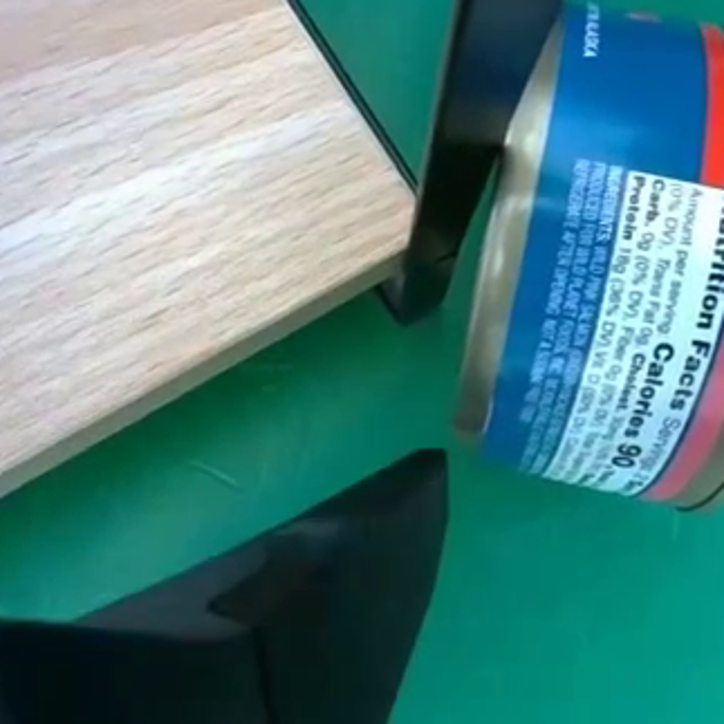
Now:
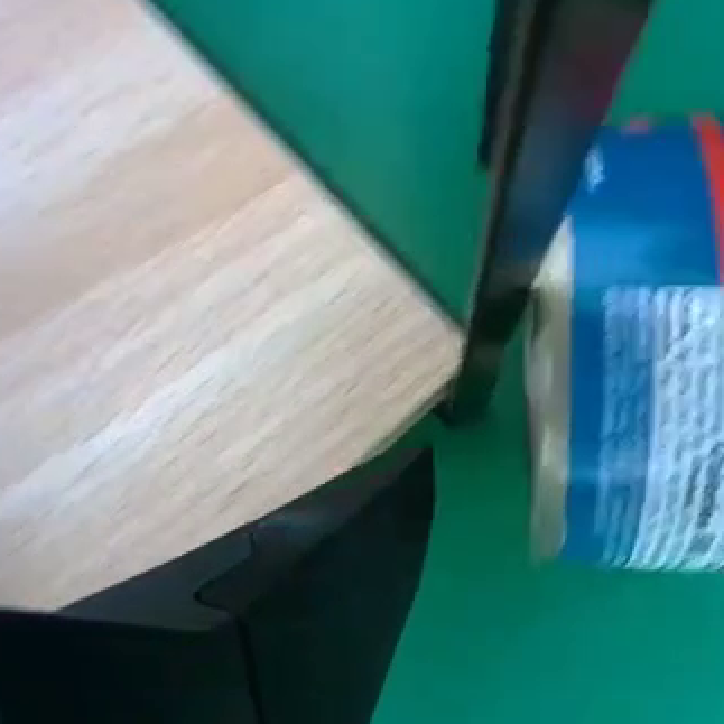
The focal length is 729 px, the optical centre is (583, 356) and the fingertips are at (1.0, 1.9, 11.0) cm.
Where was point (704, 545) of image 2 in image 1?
[631, 457]
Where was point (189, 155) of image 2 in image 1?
out of view
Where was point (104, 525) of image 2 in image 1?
[1, 320]
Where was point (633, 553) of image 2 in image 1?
[557, 451]
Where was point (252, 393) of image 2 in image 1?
[189, 220]
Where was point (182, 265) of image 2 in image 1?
[142, 70]
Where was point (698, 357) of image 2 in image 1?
[659, 247]
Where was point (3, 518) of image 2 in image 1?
out of view
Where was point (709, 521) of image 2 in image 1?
[640, 429]
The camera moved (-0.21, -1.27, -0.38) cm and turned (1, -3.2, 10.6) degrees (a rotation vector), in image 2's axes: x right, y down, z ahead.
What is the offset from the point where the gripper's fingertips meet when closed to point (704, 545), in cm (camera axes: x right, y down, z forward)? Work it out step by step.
Same point in image 1: (631, 457)
Lens distortion: small
Corrected for the turn = (631, 457) rotated by (-1, 3.2, -10.6) degrees = (691, 456)
Parallax in y = 456 − 545 = -89 px
Pixels from centre = 456 − 356 = 100 px
Depth = (focal length × move down − pixels from centre × move ahead) / parallax = (729 × (-1.27) − 100 × (-0.38)) / (-89) = (-925.83 − (-38)) / (-89) = -887.83 / (-89) = 10.0 cm
Right of the camera = (x − centre x) × depth / focal length = (704 − 583) × 10.0 / 729 = 1.7 cm
Down from the camera = (y − centre y) × depth / focal length = (545 − 356) × 10.0 / 729 = 2.6 cm
From the fingertips = (right, down, depth) − fingertips = (1.7, 2.6, 10.0) − (1.0, 1.9, 11.0) = (0.7, 0.7, -1.0) cm
Between the fingers? yes
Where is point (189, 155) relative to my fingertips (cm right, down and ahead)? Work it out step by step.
Same point in image 1: out of view, so can't triangulate
Depth by eye ≈ 11.1 cm
Right of the camera = (x − centre x) × depth / focal length = (189 − 583) × 11.1 / 729 = -6.0 cm
Down from the camera = (y − centre y) × depth / focal length = (155 − 356) × 11.1 / 729 = -3.1 cm
From the fingertips = (right, down, depth) − fingertips = (-6.0, -3.1, 11.1) − (1.0, 1.9, 11.0) = (-7.0, -5.0, 0.1) cm
Between the fingers? no
